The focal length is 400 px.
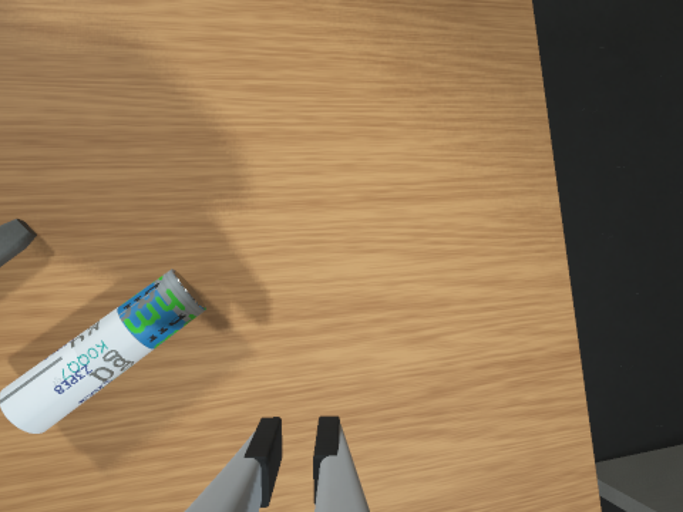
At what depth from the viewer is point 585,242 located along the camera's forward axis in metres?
1.132

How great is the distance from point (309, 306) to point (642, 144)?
143.8 centimetres

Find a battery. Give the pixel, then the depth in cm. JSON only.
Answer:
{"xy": [100, 354], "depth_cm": 14.3}

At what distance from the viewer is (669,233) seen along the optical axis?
119.0 centimetres

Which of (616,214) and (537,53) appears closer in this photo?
(537,53)

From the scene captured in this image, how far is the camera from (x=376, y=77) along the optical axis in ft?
0.644

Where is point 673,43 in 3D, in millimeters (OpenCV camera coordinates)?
(1077, -688, 1270)

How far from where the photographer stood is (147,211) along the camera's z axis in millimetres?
170

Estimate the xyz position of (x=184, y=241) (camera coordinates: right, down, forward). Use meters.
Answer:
(-0.067, -0.006, 0.172)

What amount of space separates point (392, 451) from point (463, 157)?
0.477 feet

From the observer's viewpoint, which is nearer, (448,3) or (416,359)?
(416,359)

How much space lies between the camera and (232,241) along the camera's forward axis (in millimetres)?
175

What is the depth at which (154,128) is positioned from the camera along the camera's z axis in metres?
0.174

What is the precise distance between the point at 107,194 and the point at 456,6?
195 millimetres

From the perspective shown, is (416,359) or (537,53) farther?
(537,53)

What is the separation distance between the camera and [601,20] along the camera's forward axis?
1.224m

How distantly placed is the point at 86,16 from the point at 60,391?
0.155 metres

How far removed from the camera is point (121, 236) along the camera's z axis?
0.167m
